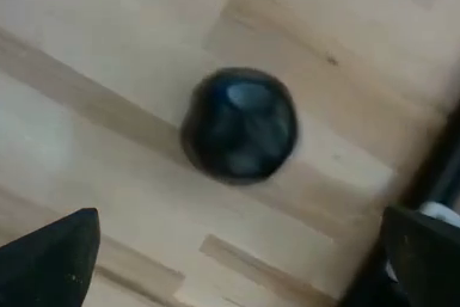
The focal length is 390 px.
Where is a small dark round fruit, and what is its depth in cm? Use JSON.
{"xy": [240, 124], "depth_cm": 17.4}
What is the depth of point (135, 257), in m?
0.221
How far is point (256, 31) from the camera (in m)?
0.212
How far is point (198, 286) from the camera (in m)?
0.228
